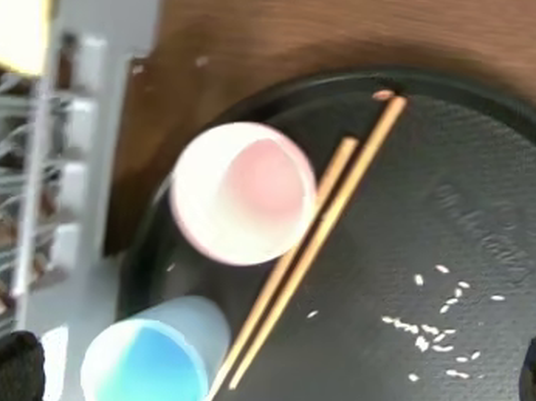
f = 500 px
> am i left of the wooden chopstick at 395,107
yep
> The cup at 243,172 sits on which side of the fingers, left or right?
left
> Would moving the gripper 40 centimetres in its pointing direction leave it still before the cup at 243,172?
nope
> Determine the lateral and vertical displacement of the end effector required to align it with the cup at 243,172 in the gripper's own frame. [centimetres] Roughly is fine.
2 left and 6 down
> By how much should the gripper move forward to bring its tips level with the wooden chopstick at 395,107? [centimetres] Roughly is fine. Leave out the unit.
25
